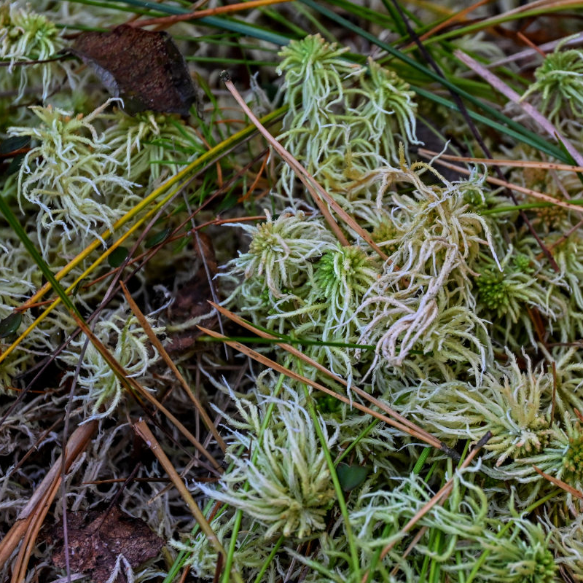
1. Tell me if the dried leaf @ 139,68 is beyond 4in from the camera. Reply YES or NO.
YES
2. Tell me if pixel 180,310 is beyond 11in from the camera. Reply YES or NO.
NO
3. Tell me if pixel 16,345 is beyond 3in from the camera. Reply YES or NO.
YES
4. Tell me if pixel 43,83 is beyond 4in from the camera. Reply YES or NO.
YES
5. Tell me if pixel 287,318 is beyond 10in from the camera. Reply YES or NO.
NO
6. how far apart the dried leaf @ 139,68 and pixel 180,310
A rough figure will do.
roughly 5cm
